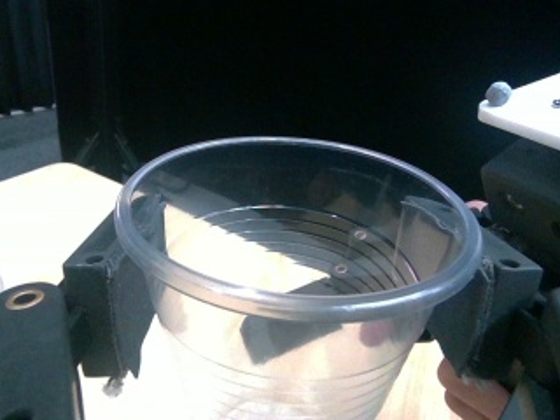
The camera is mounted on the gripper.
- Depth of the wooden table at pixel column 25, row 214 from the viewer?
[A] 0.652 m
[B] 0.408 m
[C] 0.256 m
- [B]
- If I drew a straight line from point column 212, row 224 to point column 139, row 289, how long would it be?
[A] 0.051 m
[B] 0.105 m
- [A]
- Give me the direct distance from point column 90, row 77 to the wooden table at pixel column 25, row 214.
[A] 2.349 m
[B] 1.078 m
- [B]
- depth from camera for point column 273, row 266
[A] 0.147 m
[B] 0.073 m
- [A]
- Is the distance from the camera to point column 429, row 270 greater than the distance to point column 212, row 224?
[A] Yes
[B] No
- [B]
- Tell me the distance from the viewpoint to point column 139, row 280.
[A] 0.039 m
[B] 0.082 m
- [B]
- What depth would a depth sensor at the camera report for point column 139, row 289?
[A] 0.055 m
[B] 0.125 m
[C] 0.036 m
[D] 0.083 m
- [D]
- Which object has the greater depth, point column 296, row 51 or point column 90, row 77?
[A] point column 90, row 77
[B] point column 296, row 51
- [A]
